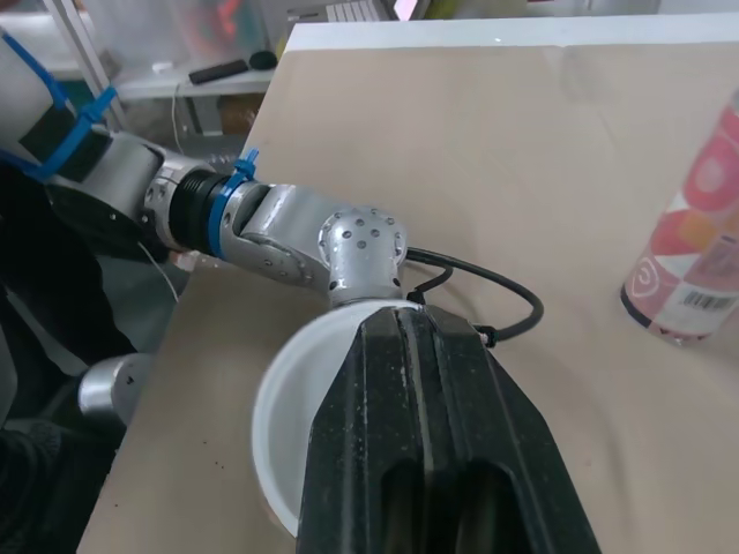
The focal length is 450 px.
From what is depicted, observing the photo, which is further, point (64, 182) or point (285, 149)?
point (285, 149)

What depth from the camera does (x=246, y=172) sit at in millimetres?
299

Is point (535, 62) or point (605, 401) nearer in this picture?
point (605, 401)

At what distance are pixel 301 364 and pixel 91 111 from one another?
27.0 centimetres

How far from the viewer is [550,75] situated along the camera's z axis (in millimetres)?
556

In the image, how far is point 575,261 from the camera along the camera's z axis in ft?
1.142

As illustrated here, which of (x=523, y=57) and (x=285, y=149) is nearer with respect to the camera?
(x=285, y=149)

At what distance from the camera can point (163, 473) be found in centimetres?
25.9

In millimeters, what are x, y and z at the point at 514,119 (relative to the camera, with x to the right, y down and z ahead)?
(158, -171, 488)

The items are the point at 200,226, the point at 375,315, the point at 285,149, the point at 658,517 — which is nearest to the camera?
the point at 375,315

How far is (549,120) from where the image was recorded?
1.594ft

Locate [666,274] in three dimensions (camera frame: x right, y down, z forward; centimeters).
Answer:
(18.4, -0.2, 27.7)

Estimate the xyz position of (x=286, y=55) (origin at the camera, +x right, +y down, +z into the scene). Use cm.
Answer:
(-11.4, -30.9, 62.9)

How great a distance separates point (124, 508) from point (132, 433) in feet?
0.147

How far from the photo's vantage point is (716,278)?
0.253m

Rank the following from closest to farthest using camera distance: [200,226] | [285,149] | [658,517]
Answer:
[658,517], [200,226], [285,149]

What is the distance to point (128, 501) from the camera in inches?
9.84

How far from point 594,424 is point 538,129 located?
12.71 inches

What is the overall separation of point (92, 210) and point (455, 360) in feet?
1.020

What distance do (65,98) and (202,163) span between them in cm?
8.9

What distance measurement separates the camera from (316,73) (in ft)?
1.923

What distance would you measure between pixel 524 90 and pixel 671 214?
1.048 feet

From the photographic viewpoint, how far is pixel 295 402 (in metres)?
0.110
